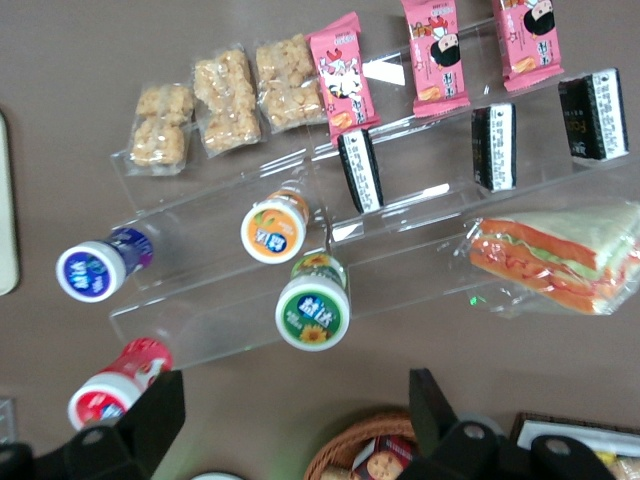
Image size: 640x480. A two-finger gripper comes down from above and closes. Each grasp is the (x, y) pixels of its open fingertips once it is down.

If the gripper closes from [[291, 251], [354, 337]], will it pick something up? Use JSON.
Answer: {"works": true}

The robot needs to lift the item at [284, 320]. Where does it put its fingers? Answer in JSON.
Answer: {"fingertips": [[269, 293], [360, 309]]}

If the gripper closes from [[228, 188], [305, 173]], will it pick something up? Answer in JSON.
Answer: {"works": false, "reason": "slips"}

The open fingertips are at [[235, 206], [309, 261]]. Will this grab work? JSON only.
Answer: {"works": false, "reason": "blocked"}

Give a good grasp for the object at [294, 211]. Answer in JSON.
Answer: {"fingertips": [[240, 245], [307, 193]]}

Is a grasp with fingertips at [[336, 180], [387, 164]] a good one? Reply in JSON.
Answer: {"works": true}

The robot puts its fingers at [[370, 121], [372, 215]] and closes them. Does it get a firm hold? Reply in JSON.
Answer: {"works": true}

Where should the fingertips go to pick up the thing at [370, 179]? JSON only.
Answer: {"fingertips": [[334, 176], [386, 163]]}

